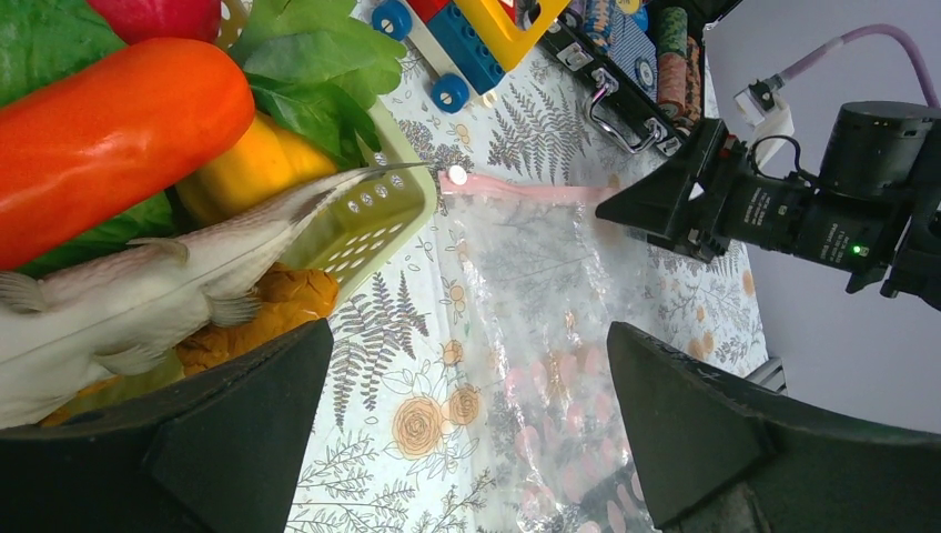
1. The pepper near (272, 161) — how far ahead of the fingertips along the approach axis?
about 0.087 metres
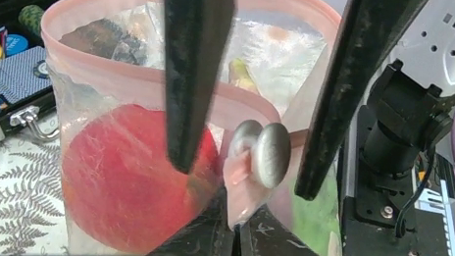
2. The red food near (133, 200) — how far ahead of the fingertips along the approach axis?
about 0.010 metres
